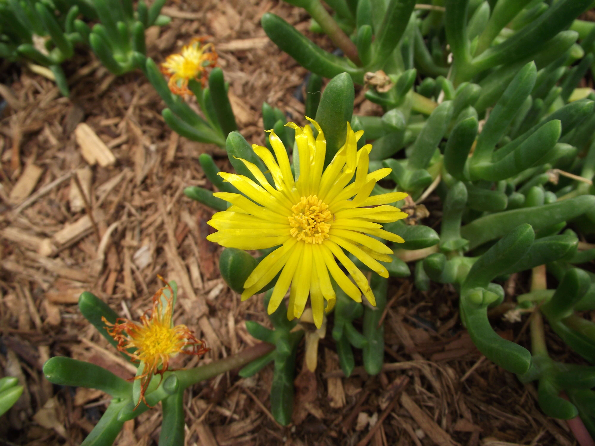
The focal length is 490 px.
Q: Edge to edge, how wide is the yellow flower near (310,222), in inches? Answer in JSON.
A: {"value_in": 1.8}
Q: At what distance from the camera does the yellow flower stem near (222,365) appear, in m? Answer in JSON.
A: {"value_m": 0.150}
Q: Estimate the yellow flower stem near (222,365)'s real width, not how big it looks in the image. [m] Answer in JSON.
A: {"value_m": 0.004}
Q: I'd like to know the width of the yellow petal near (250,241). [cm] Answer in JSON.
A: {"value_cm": 0.3}
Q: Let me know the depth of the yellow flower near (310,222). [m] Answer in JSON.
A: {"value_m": 0.118}
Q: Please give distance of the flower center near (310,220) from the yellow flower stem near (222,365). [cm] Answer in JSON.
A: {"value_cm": 6.0}
